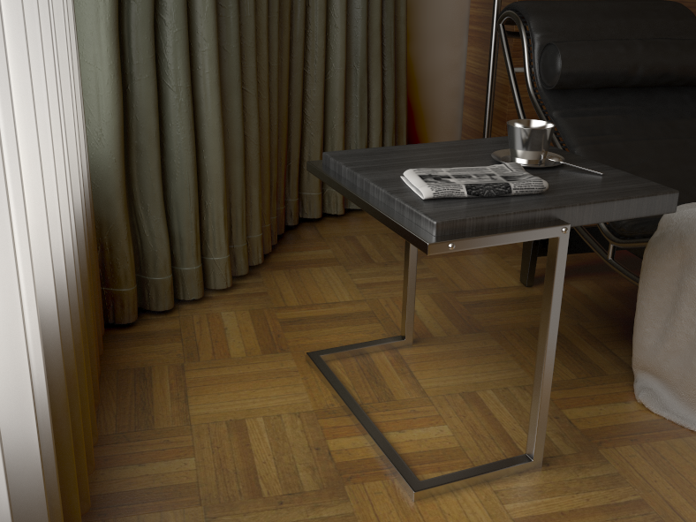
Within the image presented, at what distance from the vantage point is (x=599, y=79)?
84.5 inches

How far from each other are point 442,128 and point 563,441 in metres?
2.00

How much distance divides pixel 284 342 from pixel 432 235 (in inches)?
31.3

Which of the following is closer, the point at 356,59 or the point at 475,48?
the point at 356,59

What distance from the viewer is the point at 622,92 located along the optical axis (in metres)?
2.25

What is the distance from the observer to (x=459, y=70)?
330 centimetres

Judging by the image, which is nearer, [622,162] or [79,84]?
[79,84]

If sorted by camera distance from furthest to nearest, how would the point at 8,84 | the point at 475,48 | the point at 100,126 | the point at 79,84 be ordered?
the point at 475,48
the point at 100,126
the point at 79,84
the point at 8,84

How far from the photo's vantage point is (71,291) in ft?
4.18

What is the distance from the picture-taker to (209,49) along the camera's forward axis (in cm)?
198

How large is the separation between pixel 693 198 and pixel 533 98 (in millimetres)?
516

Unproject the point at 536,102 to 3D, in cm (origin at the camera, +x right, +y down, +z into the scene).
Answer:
(54, -45, 222)

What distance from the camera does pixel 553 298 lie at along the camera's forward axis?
4.56ft

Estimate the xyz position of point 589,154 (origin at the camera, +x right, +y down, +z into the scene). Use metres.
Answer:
(0.64, -0.28, 2.06)

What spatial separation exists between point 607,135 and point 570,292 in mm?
470

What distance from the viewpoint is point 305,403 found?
1.71 m

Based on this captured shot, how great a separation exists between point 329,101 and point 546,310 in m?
1.51

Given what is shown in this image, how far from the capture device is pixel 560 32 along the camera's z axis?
2.24m

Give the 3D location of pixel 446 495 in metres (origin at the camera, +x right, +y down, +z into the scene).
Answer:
(0.18, 0.42, 1.45)

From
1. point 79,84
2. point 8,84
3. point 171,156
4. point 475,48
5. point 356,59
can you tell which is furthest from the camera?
point 475,48

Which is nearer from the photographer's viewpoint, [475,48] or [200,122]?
[200,122]

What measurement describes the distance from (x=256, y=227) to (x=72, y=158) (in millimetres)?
964

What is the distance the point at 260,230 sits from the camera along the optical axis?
92.9 inches
